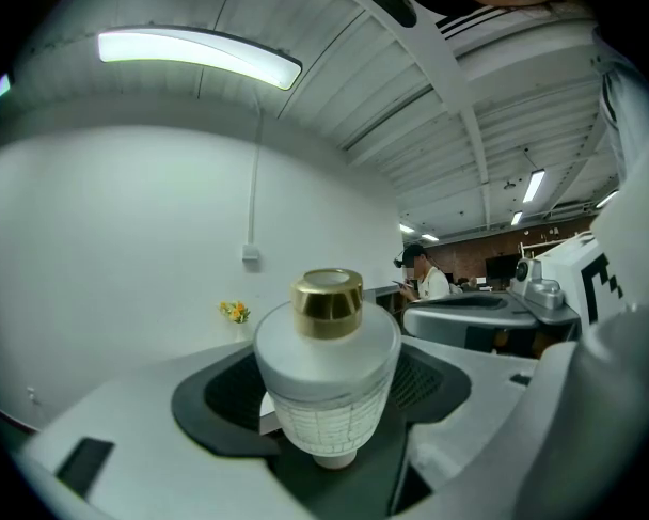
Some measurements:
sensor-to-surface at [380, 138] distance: 4 ft
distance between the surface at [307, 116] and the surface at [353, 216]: 3 ft
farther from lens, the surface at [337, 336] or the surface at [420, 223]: The surface at [420, 223]
